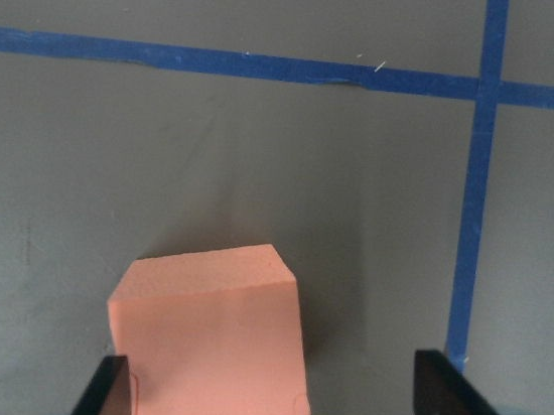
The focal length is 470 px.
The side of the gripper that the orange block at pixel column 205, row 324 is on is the left.
